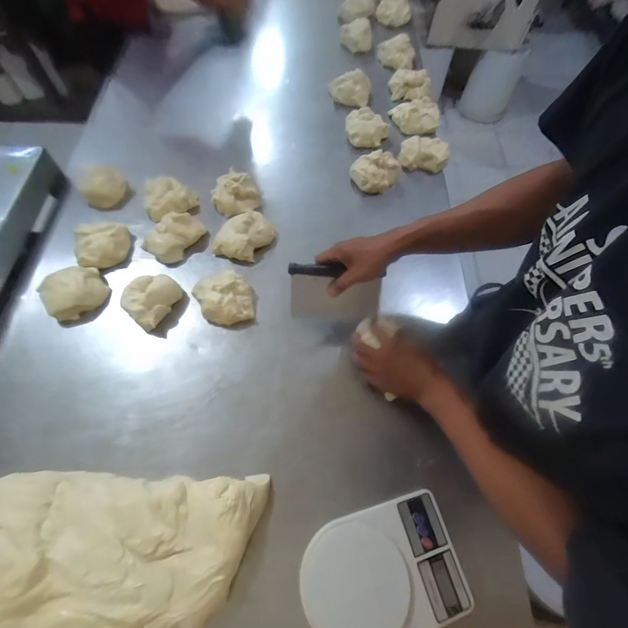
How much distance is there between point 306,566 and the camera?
1.497 feet

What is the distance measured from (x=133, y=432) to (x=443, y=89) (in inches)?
99.59

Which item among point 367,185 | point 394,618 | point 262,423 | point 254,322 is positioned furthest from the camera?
point 367,185

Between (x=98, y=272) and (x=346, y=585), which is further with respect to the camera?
(x=98, y=272)

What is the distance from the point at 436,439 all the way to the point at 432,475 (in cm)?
5.5

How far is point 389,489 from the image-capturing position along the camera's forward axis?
0.54 meters

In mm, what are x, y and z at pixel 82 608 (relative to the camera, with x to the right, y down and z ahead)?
(-280, 357, 420)

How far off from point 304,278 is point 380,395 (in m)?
0.24

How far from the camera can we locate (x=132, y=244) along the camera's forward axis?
72.6 cm

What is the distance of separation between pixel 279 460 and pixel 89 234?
0.59 meters

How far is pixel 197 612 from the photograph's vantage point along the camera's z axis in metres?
0.43

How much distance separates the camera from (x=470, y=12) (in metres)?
1.89

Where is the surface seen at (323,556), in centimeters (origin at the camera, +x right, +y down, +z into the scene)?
(1.3, 32.5, 46.3)

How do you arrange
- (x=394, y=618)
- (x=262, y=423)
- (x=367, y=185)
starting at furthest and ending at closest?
(x=367, y=185) > (x=262, y=423) > (x=394, y=618)

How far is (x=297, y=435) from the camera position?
567 mm

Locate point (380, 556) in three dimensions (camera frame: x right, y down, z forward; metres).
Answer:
(0.090, 0.329, 0.468)

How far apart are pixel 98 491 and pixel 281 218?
0.59 meters

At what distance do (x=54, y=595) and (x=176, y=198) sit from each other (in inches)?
26.82

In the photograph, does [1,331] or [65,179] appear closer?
[1,331]

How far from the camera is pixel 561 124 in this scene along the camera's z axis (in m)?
0.39

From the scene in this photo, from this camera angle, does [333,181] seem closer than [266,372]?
No

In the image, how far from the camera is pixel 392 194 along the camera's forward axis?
31.65 inches

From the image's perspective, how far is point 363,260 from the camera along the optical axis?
52.1 centimetres
